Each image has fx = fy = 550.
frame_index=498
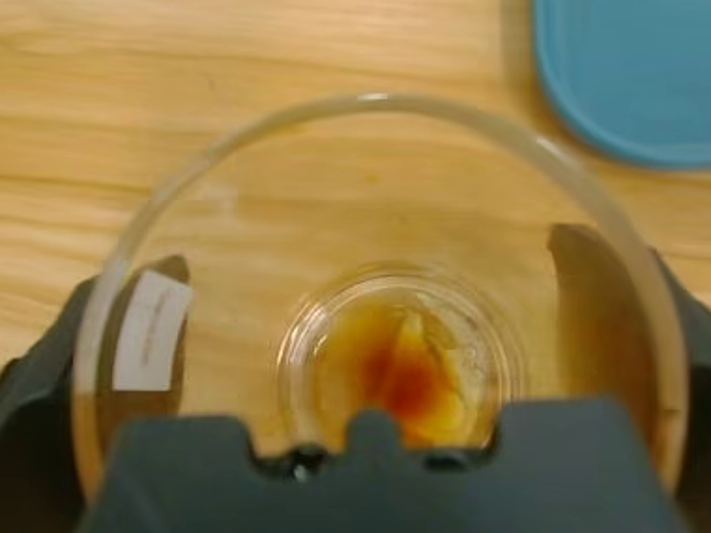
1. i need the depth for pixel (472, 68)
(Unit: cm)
roughly 16.1 centimetres
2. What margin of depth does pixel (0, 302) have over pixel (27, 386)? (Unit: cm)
roughly 9.8 centimetres
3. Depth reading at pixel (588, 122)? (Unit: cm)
roughly 14.4 centimetres
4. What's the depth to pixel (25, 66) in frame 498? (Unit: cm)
roughly 19.1 centimetres
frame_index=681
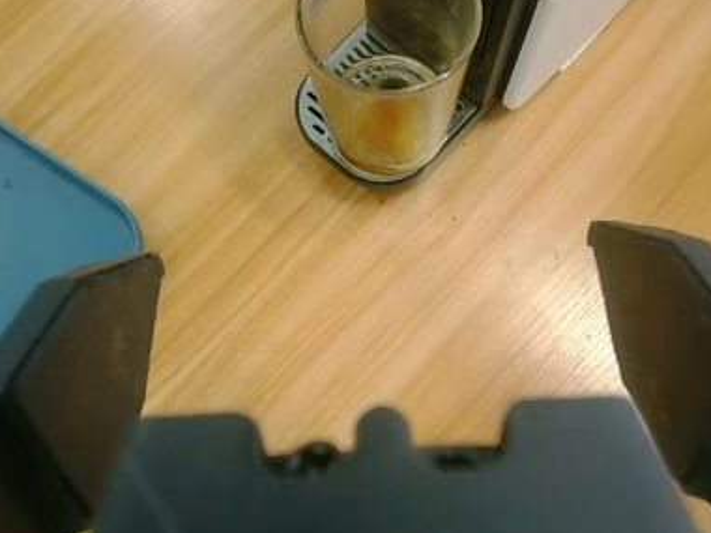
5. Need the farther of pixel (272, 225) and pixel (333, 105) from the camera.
pixel (272, 225)
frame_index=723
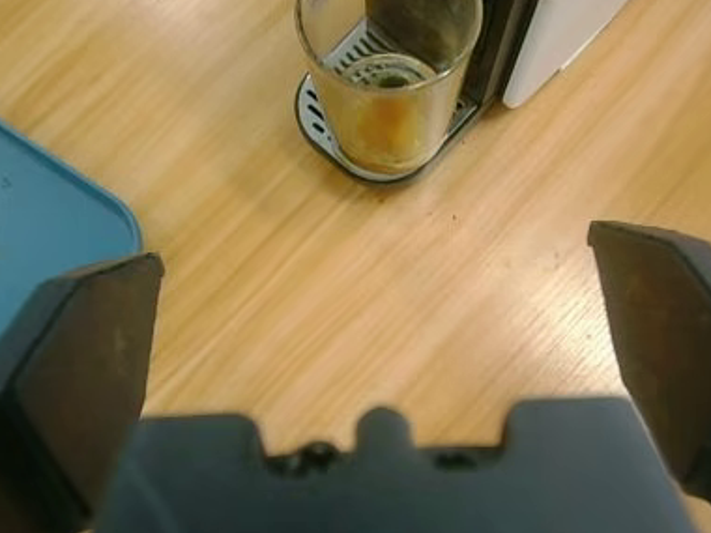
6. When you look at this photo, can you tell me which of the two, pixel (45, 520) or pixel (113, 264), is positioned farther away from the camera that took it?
pixel (113, 264)
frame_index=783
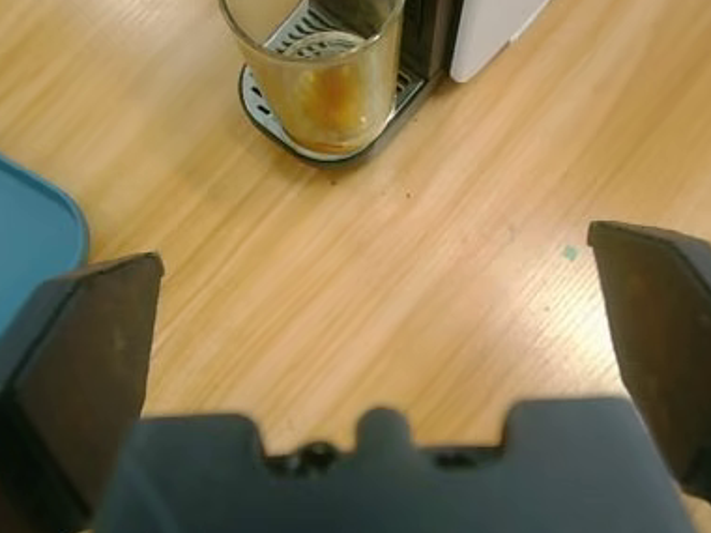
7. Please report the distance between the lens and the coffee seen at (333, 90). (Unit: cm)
roughly 23.5 centimetres
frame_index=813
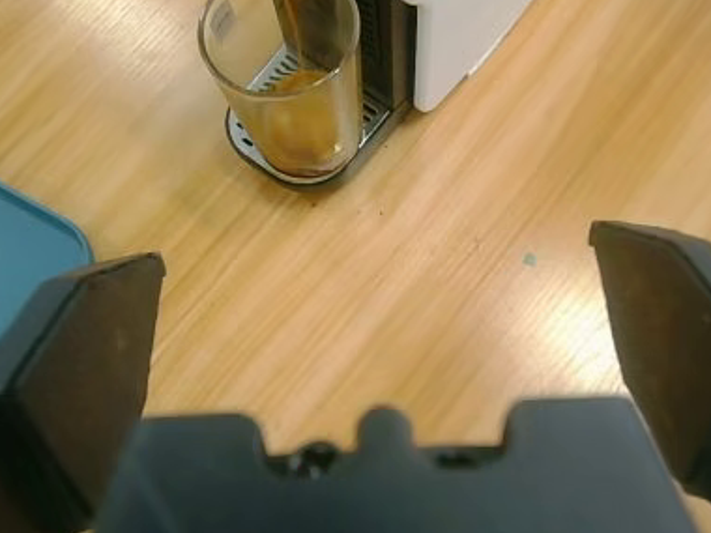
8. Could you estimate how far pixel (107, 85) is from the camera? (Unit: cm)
roughly 38.2 centimetres
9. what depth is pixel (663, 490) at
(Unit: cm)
roughly 4.5 centimetres
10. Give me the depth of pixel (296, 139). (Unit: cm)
roughly 28.1 centimetres
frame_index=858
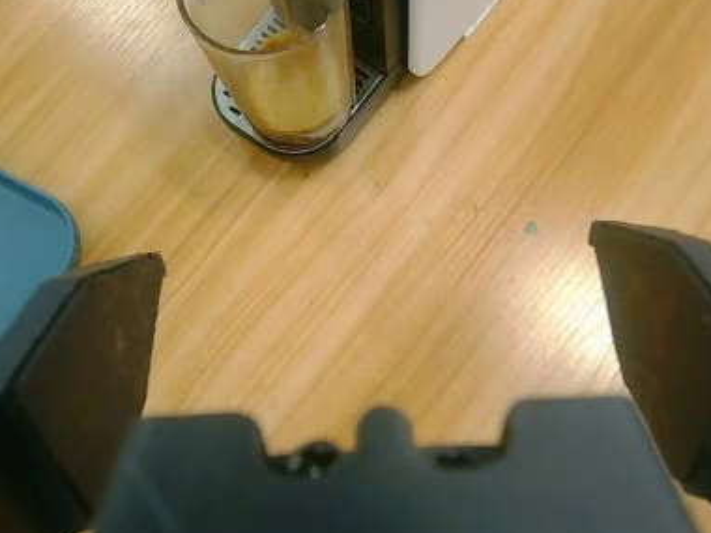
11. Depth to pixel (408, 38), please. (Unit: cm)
roughly 30.6 centimetres
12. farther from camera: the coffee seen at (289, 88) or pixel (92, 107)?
pixel (92, 107)
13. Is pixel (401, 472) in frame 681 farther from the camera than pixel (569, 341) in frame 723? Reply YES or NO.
NO
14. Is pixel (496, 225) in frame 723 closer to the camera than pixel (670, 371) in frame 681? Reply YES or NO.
NO
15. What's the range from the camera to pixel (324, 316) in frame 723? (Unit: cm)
roughly 30.0 centimetres
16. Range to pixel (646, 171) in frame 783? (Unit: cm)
roughly 30.8 centimetres
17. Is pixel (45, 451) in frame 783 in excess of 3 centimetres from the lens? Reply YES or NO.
YES
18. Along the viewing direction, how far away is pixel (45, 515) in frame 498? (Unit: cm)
roughly 7.7 centimetres
